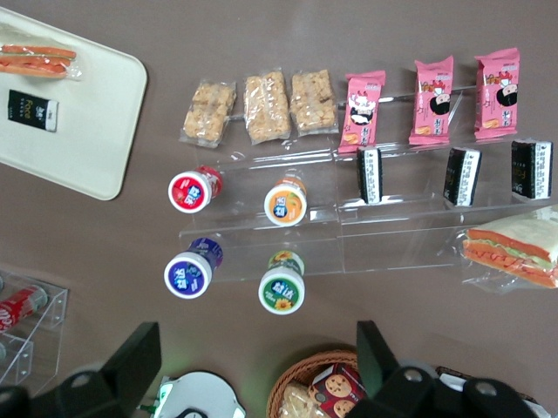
If you stretched a string from the cream tray at pixel 82,139 straight to pixel 418,213, how long would it be (cm)?
Answer:
about 62.2 centimetres
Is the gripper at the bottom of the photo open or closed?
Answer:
The gripper is open.
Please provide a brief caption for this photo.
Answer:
Packaged snacks arranged before a robotic gripper
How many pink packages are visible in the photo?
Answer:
There are three pink packages.
